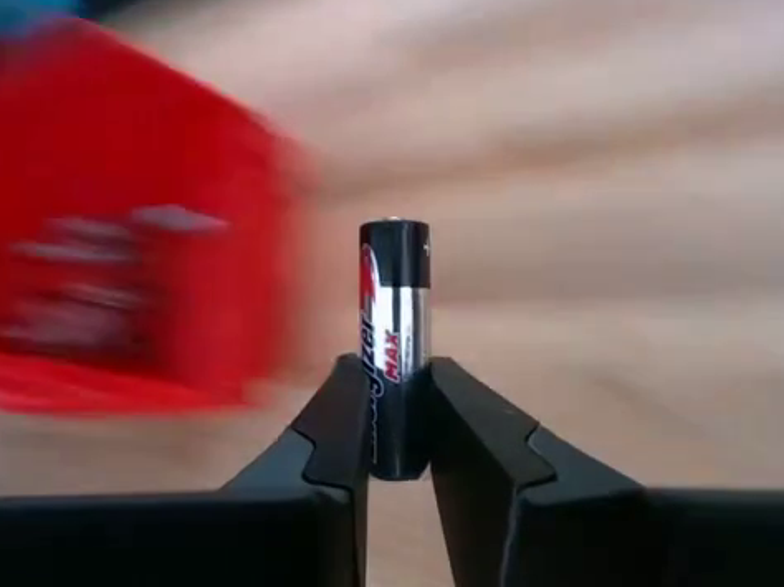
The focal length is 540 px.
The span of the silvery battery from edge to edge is 1.2 centimeters.
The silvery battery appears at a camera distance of 9.3 centimeters.
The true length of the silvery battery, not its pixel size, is 4.5 centimeters.
